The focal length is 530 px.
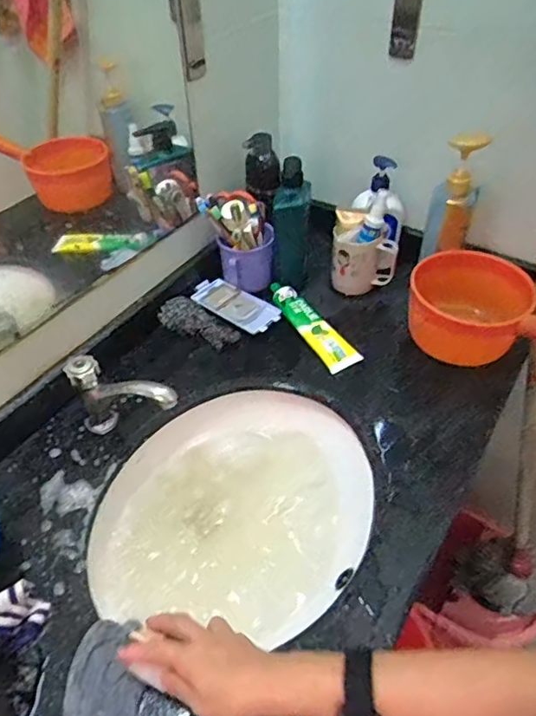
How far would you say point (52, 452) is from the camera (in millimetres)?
700

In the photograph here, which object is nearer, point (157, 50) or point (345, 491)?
point (345, 491)

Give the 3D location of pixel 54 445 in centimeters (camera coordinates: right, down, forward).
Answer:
(-28.7, 11.7, 70.9)

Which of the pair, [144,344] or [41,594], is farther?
[144,344]

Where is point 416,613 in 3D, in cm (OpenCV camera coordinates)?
(28.4, 48.8, 100.9)

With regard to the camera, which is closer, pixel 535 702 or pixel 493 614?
pixel 535 702

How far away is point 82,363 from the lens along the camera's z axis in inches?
26.03

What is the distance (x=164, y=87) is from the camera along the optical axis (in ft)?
3.86

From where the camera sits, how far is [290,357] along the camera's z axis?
811 millimetres

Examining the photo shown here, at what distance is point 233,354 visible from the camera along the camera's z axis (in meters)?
0.83

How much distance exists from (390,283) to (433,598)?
1.997ft

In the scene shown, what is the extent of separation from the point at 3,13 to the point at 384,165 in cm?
84.2

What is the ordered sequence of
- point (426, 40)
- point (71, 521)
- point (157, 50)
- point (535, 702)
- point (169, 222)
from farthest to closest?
point (157, 50) → point (169, 222) → point (426, 40) → point (71, 521) → point (535, 702)

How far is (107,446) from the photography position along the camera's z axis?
0.71 meters

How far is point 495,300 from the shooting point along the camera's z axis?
0.82 metres

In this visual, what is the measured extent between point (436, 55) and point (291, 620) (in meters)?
0.80

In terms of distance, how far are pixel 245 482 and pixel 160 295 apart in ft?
1.06

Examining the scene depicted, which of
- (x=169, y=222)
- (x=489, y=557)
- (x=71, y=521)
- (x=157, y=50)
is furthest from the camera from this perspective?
(x=157, y=50)

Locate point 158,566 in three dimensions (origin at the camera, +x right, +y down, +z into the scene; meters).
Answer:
(-0.138, 0.261, 0.659)

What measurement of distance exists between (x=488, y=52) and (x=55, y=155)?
2.631 ft

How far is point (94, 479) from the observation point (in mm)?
671

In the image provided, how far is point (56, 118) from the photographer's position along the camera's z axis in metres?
1.17

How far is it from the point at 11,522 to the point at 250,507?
11.86 inches
